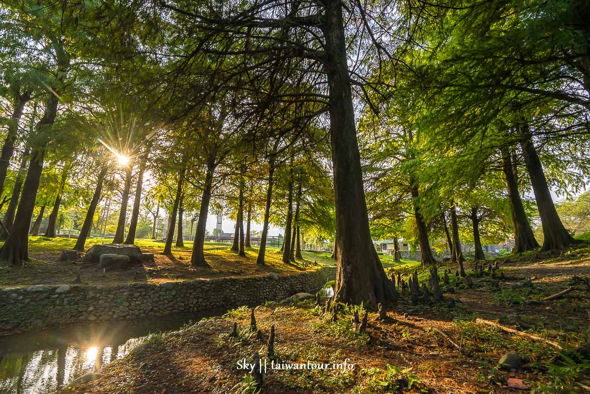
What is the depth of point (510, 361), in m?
2.240
